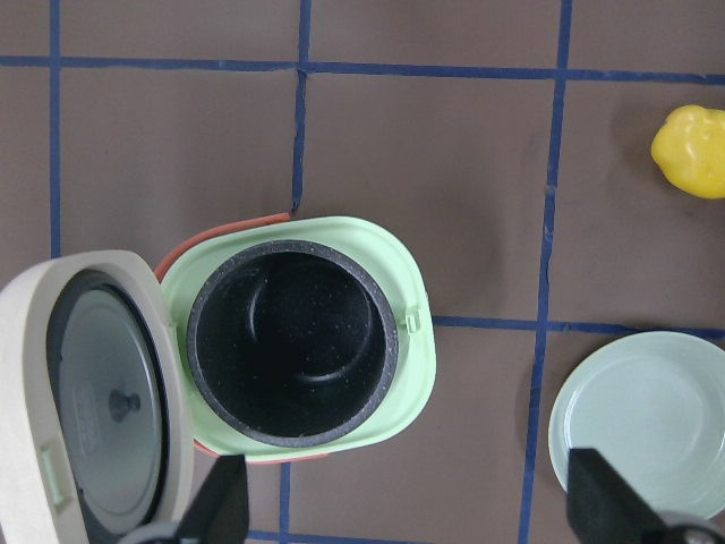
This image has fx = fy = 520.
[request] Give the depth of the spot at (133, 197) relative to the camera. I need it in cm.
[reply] 52.2 centimetres
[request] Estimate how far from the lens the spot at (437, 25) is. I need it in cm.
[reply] 48.9 centimetres
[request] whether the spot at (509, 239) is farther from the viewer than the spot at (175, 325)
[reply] Yes
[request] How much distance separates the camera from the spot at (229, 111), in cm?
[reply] 50.8 centimetres
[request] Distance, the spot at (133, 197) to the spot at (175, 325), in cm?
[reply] 20.9 centimetres
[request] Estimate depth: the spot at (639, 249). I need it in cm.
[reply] 49.9 centimetres
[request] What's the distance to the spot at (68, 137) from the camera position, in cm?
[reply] 51.9 centimetres
